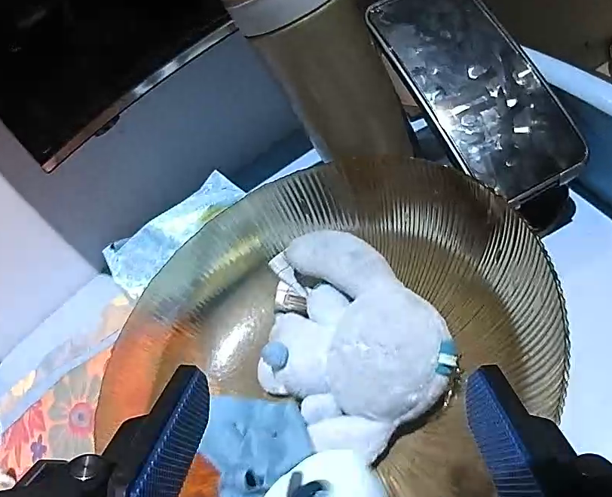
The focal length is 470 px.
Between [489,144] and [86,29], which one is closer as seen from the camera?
[489,144]

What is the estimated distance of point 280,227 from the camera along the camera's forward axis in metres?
0.338

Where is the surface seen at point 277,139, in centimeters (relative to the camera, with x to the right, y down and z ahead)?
(-3.2, -12.1, 50.9)

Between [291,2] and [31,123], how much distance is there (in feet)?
0.728

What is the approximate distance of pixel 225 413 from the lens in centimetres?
28.9

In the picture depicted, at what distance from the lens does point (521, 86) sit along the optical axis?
250 mm

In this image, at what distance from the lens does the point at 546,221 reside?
0.279 m

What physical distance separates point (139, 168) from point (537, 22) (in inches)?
20.84

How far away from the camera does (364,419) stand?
0.737ft

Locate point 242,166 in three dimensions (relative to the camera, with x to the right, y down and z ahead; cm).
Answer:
(-7.2, -9.2, 51.2)

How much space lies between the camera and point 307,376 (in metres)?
0.255

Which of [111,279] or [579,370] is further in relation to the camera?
[111,279]

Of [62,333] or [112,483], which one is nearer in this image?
[112,483]

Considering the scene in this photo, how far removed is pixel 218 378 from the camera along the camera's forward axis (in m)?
0.320

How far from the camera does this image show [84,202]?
0.466 meters

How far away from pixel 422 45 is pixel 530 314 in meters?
0.177

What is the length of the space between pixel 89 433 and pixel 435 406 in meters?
0.290
